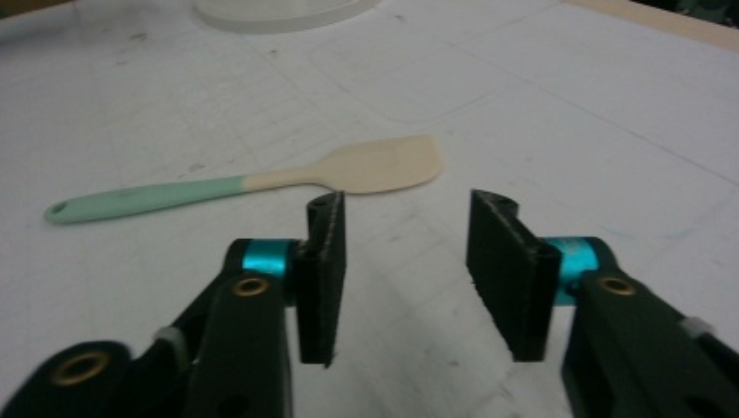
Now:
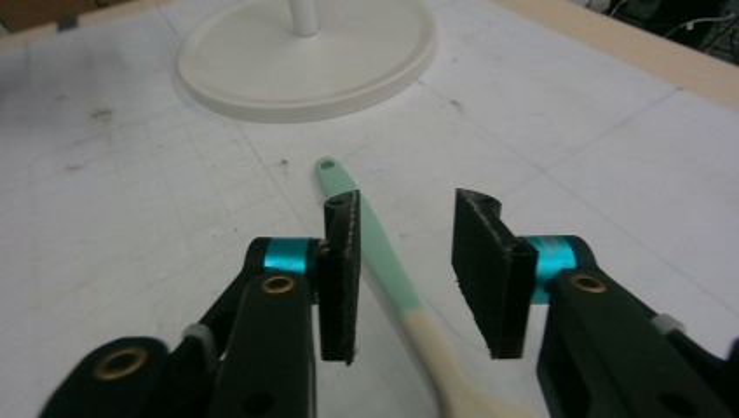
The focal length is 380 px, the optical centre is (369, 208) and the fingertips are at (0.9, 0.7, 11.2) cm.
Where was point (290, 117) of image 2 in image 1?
[277, 28]
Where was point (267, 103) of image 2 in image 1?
[260, 18]
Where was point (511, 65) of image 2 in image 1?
out of view
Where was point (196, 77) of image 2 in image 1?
[207, 6]
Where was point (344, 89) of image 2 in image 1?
[317, 8]
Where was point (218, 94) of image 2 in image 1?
[225, 15]
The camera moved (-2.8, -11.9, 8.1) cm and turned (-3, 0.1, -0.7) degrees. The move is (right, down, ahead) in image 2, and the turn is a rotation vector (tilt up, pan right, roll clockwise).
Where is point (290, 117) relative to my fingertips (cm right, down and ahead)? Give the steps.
In image 1: (277, 28)
Lens distortion: small
With the camera's turn undone = (277, 28) rotated by (3, -0.1, 0.7) degrees = (276, 2)
Disparity in y = 2 - 117 = -115 px
Pixels from centre = 2 - 208 = -206 px
Depth = (focal length * move down - pixels from centre * move ahead) / disparity = (380 * (-11.9) - (-206) * 8.1) / (-115) = (-4522 - (-1668.6)) / (-115) = -2853.4 / (-115) = 24.8 cm
Right of the camera = (x - centre x) * depth / focal length = (290 - 369) * 24.8 / 380 = -5.2 cm
Down from the camera = (y - centre y) * depth / focal length = (117 - 208) * 24.8 / 380 = -5.9 cm
Offset = (right, down, depth) - fingertips = (-5.2, -5.9, 24.8) - (0.9, 0.7, 11.2) = (-6.1, -6.6, 13.6) cm
If I closed now, would that point be between the fingertips? no
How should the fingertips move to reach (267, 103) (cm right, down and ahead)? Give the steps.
In image 1: (260, 18)
Lens distortion: small
With the camera's turn undone = (260, 18) rotated by (3, -0.1, 0.7) degrees = (259, -9)
Disparity in y = -9 - 103 = -112 px
Pixels from centre = -9 - 208 = -217 px
Depth = (focal length * move down - pixels from centre * move ahead) / disparity = (380 * (-11.9) - (-217) * 8.1) / (-112) = (-4522 - (-1757.7)) / (-112) = -2764.3 / (-112) = 24.7 cm
Right of the camera = (x - centre x) * depth / focal length = (267 - 369) * 24.7 / 380 = -6.6 cm
Down from the camera = (y - centre y) * depth / focal length = (103 - 208) * 24.7 / 380 = -6.8 cm
Offset = (right, down, depth) - fingertips = (-6.6, -6.8, 24.7) - (0.9, 0.7, 11.2) = (-7.5, -7.5, 13.5) cm
If I closed now, would that point be between the fingertips? no
